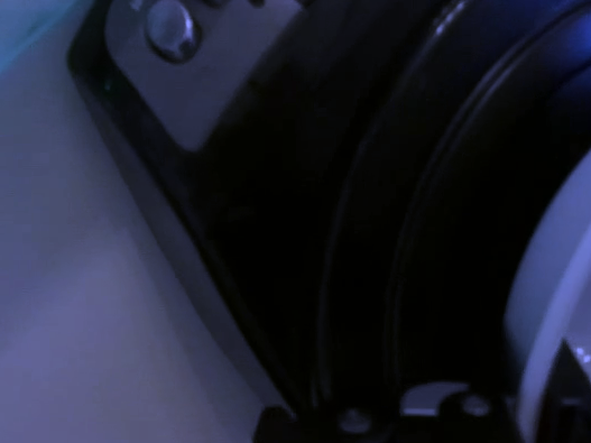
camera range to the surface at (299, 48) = 158 millimetres
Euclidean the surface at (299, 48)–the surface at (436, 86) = 28 millimetres
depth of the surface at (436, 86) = 161 millimetres
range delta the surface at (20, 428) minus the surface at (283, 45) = 47 millimetres
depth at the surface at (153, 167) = 163 millimetres
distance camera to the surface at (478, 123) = 164 millimetres
